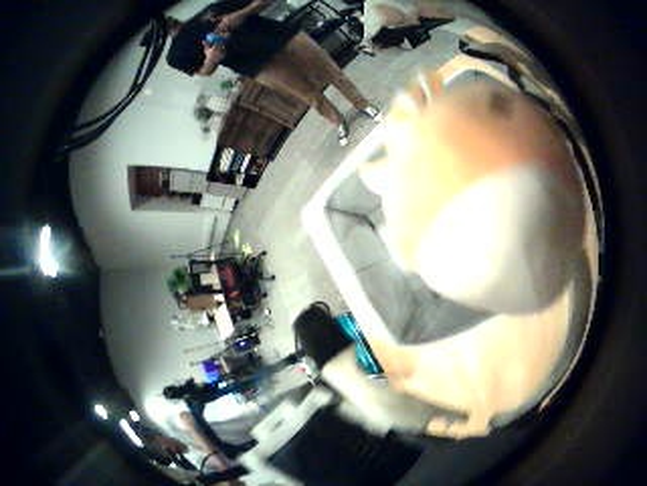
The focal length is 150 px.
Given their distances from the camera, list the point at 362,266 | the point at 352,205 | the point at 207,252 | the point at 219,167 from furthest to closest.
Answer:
the point at 207,252 > the point at 219,167 > the point at 352,205 > the point at 362,266

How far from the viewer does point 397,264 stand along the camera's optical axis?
0.27 meters

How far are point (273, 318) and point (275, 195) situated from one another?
5.726ft

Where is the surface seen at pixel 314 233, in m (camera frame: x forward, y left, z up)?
(0.451, 0.019, 0.014)

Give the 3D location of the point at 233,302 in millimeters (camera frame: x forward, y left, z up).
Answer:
(1935, 1288, -948)

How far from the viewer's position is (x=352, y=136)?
117.8 centimetres

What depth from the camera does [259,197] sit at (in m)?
2.28

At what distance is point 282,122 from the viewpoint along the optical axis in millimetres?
1550

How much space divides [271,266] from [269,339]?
1.27 metres

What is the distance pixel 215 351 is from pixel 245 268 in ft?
7.81

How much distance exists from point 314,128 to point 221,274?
2.29 meters

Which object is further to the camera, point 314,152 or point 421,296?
point 314,152

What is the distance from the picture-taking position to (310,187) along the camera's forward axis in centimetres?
151.6

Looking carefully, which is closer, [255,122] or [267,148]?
[255,122]

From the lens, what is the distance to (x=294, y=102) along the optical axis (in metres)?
1.40

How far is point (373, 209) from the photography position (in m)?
0.30

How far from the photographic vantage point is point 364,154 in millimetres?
324

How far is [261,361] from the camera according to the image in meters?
2.44

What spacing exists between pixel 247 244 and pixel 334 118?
232.8 centimetres

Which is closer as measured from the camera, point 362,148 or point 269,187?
point 362,148

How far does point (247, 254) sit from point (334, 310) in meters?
1.91

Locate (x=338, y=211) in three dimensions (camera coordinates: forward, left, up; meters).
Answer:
(0.251, -0.030, 0.046)

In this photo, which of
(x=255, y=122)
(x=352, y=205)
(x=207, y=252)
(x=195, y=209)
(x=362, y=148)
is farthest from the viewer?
(x=207, y=252)
